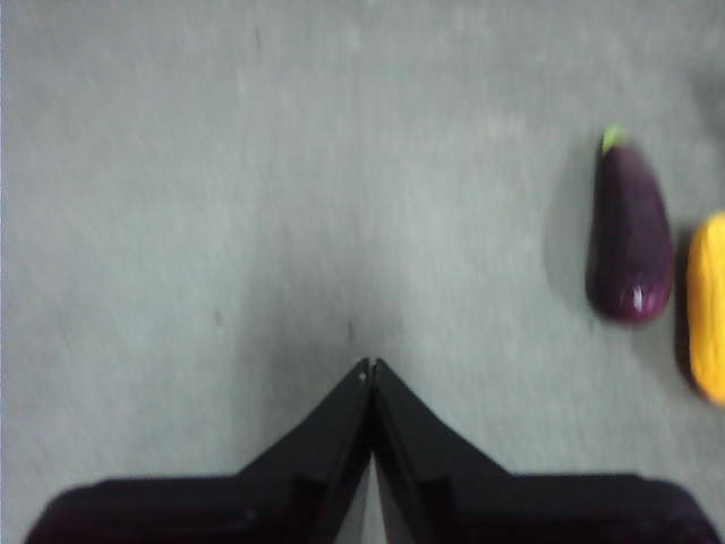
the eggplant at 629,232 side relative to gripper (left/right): right
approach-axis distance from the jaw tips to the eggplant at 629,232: 20 cm
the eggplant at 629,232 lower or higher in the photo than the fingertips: higher
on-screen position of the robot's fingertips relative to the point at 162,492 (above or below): above
